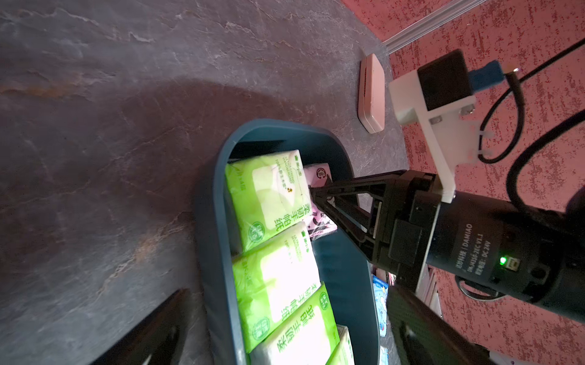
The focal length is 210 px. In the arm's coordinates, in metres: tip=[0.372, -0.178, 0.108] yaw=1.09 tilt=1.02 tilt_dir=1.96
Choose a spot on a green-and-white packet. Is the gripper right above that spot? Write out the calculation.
Green-and-white packet: at (267, 181)
Where the gripper would land: (242, 284)
Offset right in the picture ≈ 0.013 m
Offset up in the picture ≈ 0.060 m
Picture right, in the arm's axes = (cos(yaw), sin(yaw)) = (cos(1.09), sin(1.09)) = (0.462, 0.887)
Picture up, in the arm's axes = (-sin(yaw), cos(yaw)) = (-0.887, 0.462)
Move = offset right × picture right + offset up × picture up = 0.013 × (0.462, 0.887) + 0.060 × (-0.887, 0.462) = (-0.047, 0.039) m
Target = tip + move = (0.372, -0.178) + (-0.047, 0.039) = (0.325, -0.139) m
Distance to move = √((-0.047)² + 0.039²) = 0.061 m
Lined up (within 0.02 m)? 0.061 ≥ 0.02, so no
